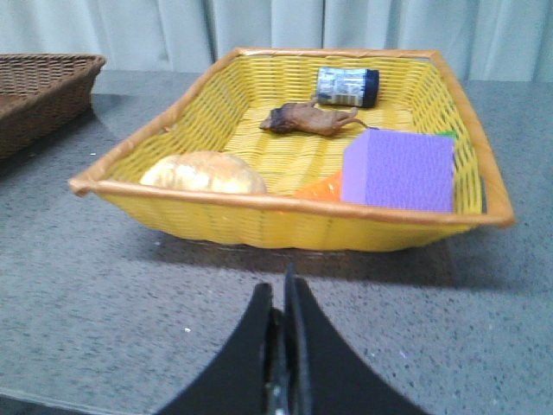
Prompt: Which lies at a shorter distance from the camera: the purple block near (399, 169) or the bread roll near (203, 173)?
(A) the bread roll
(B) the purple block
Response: B

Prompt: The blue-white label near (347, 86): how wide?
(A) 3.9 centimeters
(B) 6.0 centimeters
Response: B

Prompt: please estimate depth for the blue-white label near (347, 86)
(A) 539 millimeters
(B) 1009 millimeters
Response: A

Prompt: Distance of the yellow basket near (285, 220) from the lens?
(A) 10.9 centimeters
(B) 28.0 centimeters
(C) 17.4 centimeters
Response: B

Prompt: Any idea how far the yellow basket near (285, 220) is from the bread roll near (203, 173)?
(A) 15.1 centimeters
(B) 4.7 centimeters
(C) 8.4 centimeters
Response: C

